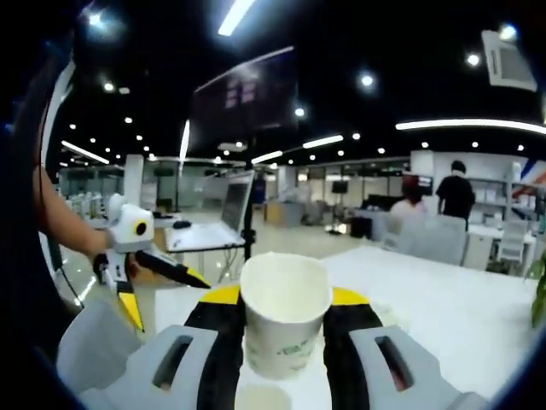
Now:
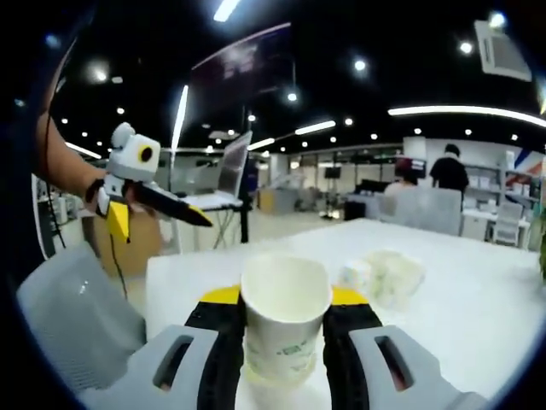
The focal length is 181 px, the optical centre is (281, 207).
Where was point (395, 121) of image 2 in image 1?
[402, 135]
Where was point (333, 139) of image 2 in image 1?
[340, 153]
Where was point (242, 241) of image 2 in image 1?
hidden
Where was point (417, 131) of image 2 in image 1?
[424, 144]
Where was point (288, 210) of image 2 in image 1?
[295, 223]
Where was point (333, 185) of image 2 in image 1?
[340, 200]
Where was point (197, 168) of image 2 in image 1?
[205, 177]
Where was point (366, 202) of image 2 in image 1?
[373, 217]
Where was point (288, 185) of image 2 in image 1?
[296, 199]
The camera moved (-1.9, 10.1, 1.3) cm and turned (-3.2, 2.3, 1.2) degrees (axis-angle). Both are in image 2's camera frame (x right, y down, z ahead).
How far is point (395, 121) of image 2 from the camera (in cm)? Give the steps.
In image 1: (402, 135)
Lens distortion: too large to triangulate
Depth: about 363.4 cm
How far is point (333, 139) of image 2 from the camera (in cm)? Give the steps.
In image 1: (340, 153)
Lens distortion: too large to triangulate
Depth: about 556.7 cm
